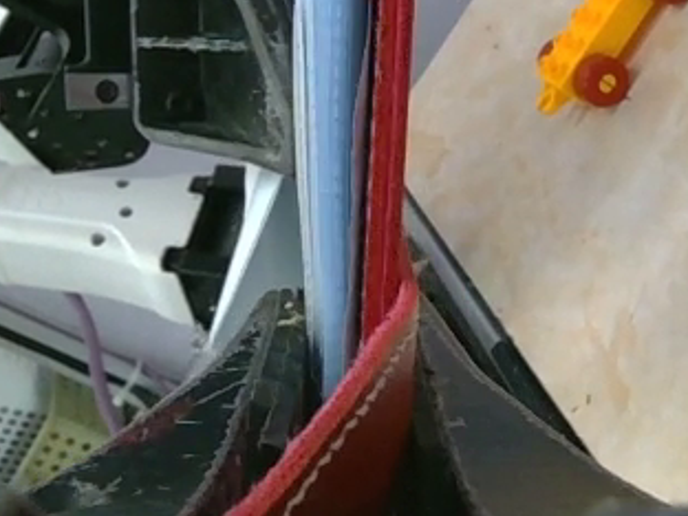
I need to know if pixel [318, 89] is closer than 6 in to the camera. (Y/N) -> Y
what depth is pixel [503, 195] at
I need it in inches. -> 22.0 in, roughly.
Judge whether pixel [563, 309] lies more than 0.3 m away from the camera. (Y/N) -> Y
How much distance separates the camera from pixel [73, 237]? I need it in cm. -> Around 47.9 cm.
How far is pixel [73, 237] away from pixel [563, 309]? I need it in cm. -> roughly 24.4 cm
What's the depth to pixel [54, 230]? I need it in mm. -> Looks like 481 mm.
